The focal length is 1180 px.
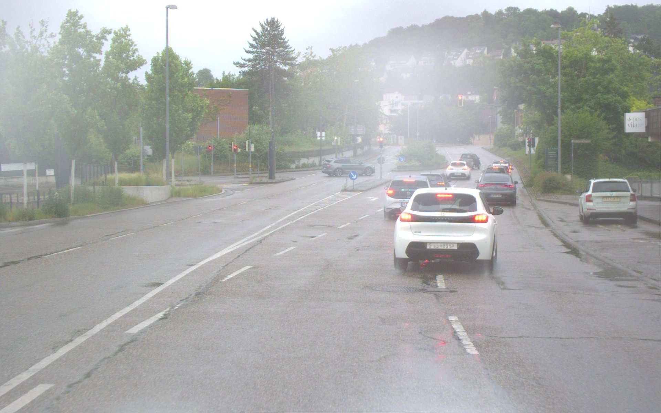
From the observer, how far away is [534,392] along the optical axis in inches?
343

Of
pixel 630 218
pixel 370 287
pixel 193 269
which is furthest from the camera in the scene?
pixel 630 218

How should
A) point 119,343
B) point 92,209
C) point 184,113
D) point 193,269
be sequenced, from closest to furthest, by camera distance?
point 119,343 → point 193,269 → point 92,209 → point 184,113

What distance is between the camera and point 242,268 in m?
19.5

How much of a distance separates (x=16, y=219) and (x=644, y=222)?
63.7ft

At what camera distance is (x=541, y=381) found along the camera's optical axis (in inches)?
362

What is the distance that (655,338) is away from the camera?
39.8ft

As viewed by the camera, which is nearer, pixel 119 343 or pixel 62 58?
pixel 119 343

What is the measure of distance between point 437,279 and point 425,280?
830 mm

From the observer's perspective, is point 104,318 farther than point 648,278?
No

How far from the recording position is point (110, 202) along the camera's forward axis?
4477 centimetres

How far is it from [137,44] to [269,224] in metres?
17.2

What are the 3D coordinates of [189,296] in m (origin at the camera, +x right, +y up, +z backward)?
(-1.78, -1.20, -15.18)

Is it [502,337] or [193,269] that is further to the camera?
[193,269]

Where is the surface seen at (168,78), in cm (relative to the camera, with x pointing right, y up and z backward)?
(-849, 653, -6285)

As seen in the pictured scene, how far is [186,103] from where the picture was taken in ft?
205

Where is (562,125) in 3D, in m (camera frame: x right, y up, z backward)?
(14.65, 4.80, -73.78)

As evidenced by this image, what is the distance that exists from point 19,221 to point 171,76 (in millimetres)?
28997

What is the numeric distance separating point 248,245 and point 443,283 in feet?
29.3

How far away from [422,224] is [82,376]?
10773 mm

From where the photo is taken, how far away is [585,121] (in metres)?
74.3

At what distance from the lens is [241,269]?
19.3 meters

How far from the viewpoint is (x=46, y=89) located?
39.3 m
